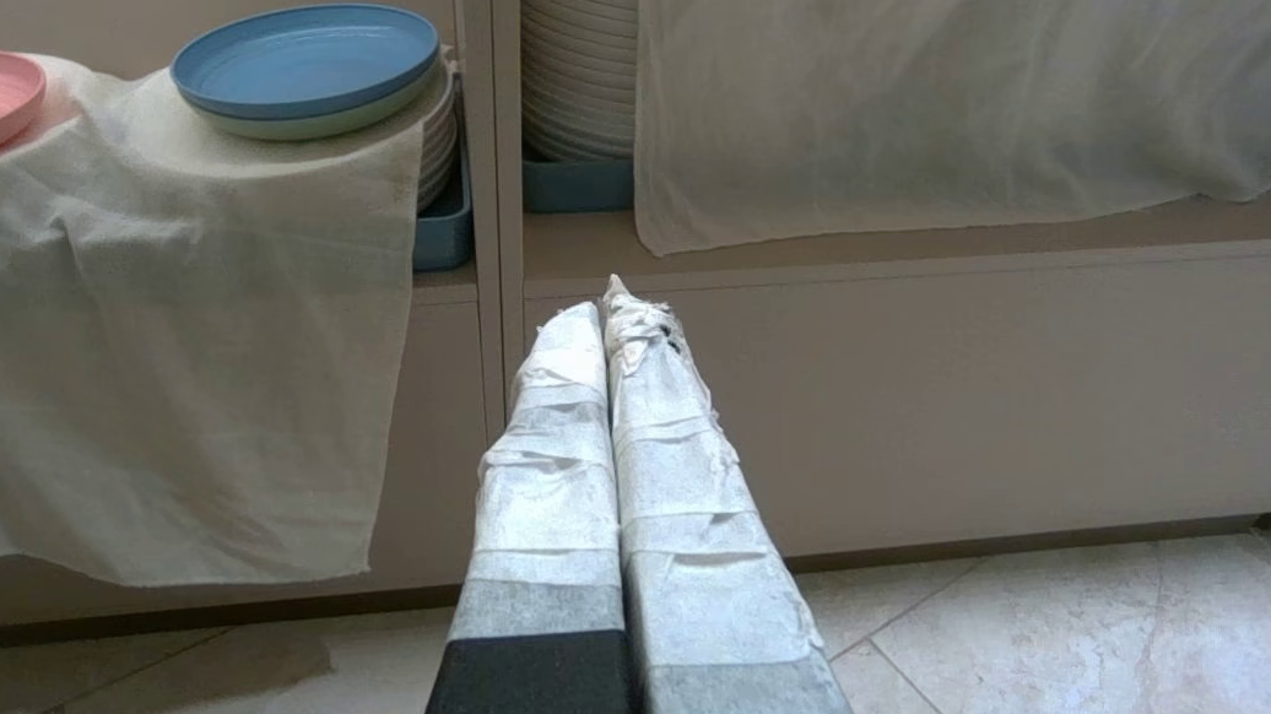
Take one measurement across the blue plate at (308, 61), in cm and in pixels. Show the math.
Real span ≈ 18.8 cm
Opposite edges: (174, 81), (437, 43)
Span in the image = √((437 - 174)² + (81 - 43)²) = 266 px
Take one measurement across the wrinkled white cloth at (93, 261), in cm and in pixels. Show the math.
Real span ≈ 37.8 cm
Opposite edges: (93, 72), (93, 575)
Span in the image = 575 - 72 = 503 px
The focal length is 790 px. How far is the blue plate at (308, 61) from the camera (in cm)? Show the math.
Distance from the camera = focal length · real span / span in the image = 790 · 18.8 / 266 = 55.8 cm
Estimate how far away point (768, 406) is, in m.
0.639
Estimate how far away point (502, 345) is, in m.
0.571
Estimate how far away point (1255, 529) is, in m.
0.868
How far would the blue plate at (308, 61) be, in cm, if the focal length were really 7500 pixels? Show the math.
Distance from the camera = focal length · real span / span in the image = 7500 · 18.8 / 266 = 530.1 cm
